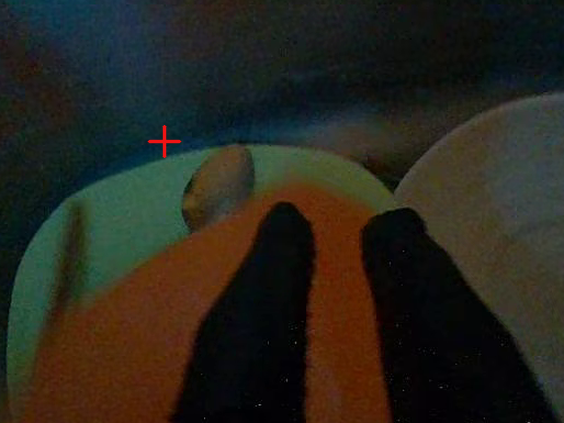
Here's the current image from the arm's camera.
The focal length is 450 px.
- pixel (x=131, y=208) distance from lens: 26.7 centimeters.
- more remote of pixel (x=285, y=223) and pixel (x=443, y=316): Pixel (x=285, y=223).
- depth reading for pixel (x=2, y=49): 21.6 centimeters.
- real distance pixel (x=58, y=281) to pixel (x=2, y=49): 12.1 centimeters.
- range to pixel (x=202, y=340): 6.4 centimeters.
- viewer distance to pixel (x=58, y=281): 24.8 centimeters.
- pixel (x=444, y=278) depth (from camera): 7.1 centimeters.
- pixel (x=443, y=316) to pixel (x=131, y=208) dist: 23.3 centimeters.
